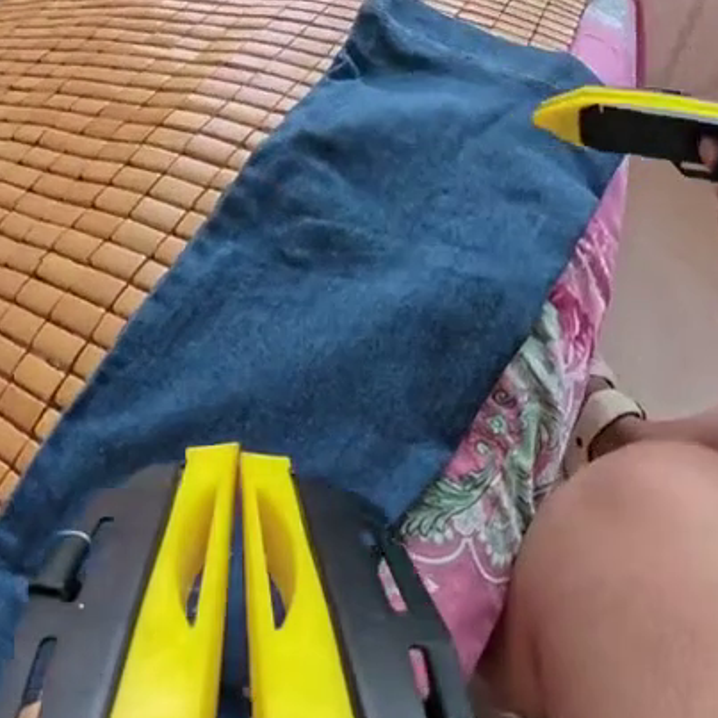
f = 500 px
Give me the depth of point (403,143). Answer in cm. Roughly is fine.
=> 40 cm.
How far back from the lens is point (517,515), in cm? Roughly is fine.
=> 33 cm.
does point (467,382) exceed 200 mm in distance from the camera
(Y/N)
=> Y.
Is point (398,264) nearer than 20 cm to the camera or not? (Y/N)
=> N.
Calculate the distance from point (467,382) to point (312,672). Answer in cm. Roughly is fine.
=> 27 cm.
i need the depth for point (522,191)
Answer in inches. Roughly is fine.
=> 16 in.
